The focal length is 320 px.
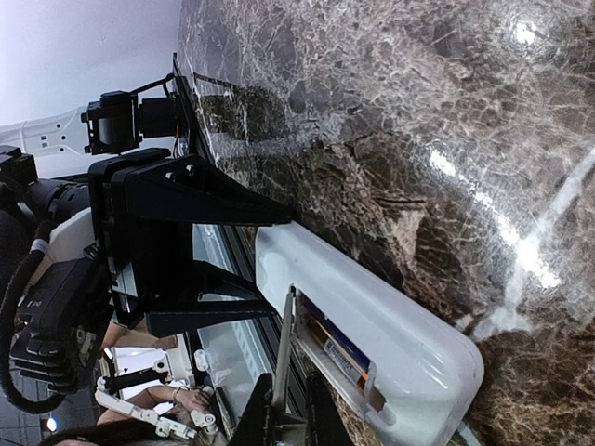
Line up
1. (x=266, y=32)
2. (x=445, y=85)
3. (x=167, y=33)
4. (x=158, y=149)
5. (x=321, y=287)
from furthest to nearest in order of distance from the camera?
(x=167, y=33), (x=158, y=149), (x=266, y=32), (x=321, y=287), (x=445, y=85)

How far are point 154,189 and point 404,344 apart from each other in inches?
4.78

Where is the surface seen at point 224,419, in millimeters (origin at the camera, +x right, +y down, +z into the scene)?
(-117, 355, 496)

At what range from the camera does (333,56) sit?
0.369ft

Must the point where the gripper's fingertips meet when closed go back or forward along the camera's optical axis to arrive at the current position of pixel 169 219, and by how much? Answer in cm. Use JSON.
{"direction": "forward", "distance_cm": 5.1}

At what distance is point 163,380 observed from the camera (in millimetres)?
886

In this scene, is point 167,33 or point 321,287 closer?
point 321,287

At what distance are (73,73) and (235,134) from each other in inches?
20.51

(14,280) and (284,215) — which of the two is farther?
(284,215)

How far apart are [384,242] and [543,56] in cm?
7.5

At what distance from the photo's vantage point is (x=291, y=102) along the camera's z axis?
150 millimetres

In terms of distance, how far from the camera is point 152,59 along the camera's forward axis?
542 millimetres

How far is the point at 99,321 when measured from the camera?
0.115m

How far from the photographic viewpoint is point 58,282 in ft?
0.318

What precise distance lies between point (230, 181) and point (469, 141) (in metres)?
0.130

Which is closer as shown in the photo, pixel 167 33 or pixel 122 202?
pixel 122 202

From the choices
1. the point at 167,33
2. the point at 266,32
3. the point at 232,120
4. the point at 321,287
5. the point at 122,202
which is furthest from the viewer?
the point at 167,33

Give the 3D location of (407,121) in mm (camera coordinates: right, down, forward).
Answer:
(35, -30, 86)

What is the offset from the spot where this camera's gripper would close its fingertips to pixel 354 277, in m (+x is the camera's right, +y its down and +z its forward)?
(0.021, -0.035, 0.006)

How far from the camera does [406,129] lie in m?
0.087

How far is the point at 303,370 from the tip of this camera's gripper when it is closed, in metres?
0.094

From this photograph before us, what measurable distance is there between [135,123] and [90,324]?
381 millimetres

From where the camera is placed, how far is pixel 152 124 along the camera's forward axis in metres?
0.421

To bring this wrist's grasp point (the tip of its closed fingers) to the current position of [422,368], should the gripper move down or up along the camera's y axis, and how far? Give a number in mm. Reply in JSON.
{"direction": "up", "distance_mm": 18}

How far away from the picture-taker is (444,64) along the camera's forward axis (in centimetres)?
7.0

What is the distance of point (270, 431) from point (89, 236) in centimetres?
13.5

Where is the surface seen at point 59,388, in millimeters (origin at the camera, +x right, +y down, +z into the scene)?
(-80, 57, 81)
